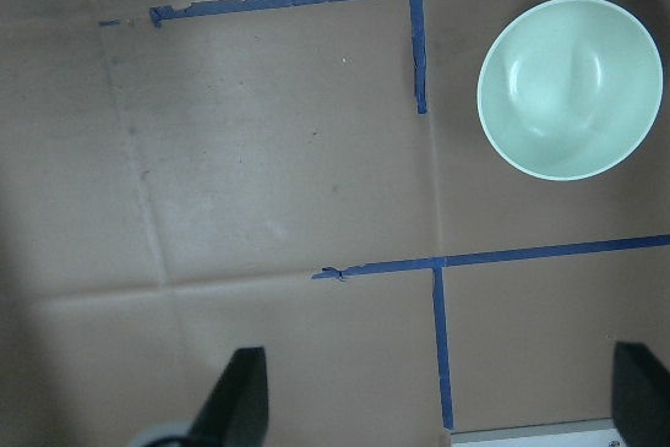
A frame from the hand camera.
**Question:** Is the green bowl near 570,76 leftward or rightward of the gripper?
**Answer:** right

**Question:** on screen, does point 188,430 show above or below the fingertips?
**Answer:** below

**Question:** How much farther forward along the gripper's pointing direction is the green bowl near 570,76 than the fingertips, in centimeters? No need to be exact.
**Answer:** 31

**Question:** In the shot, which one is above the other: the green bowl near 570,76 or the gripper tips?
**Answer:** the green bowl near 570,76

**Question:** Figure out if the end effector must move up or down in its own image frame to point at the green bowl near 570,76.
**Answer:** up

